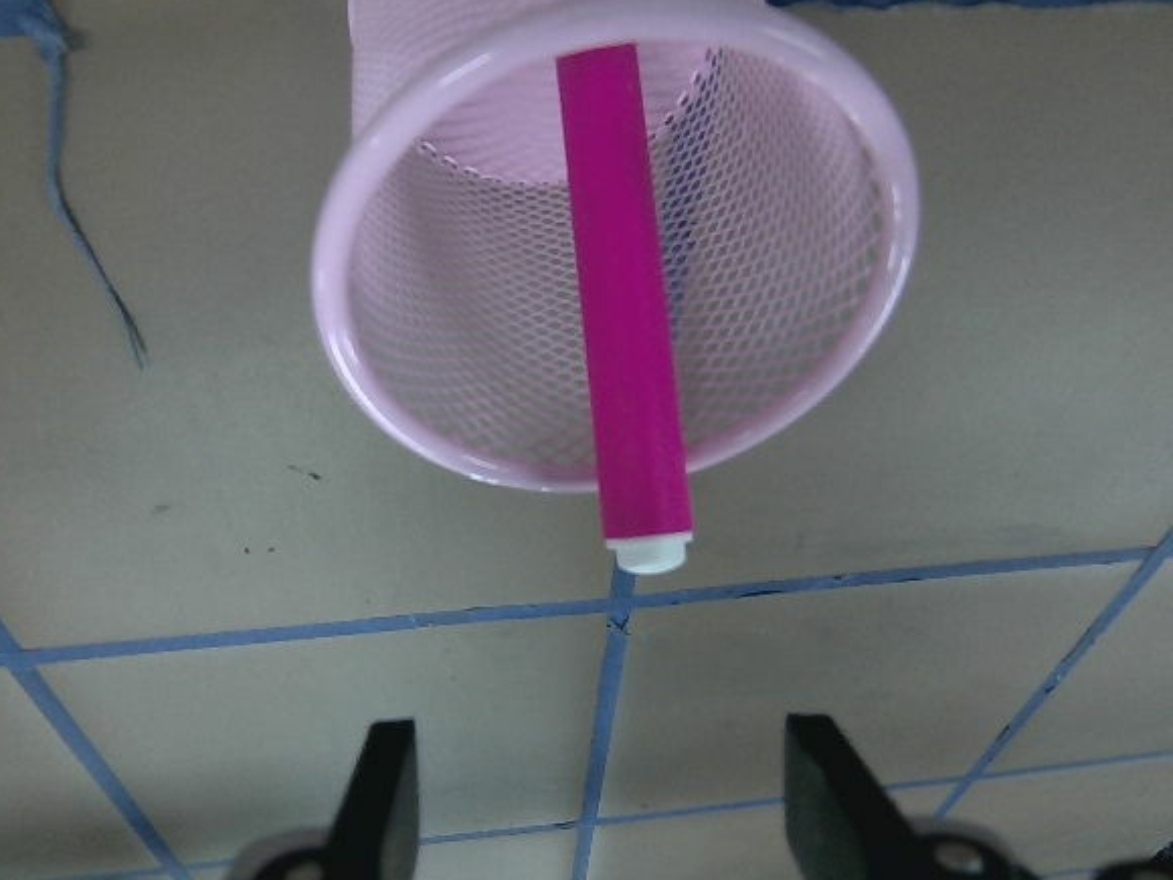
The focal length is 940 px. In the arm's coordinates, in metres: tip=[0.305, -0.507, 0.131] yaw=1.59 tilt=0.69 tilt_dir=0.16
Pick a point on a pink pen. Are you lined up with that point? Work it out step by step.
Pink pen: at (623, 304)
Going straight down, the gripper lands at: (512, 287)
Gap right in the image ≈ 0.007 m
Gap up in the image ≈ 0.070 m
Image right, in the arm's axes = (cos(yaw), sin(yaw)) = (cos(1.59), sin(1.59)) = (-0.019, 1.000)
Image up, in the arm's axes = (-sin(yaw), cos(yaw)) = (-1.000, -0.019)
Move = gap right · image right + gap up · image up = 0.007 · (-0.019, 1.000) + 0.070 · (-1.000, -0.019) = (-0.070, 0.006) m
New position = tip + move = (0.305, -0.507) + (-0.070, 0.006) = (0.235, -0.501) m
Length of the move = √((-0.070)² + 0.006²) = 0.070 m
Lined up (within 0.02 m)? 0.070 ≥ 0.02, so no
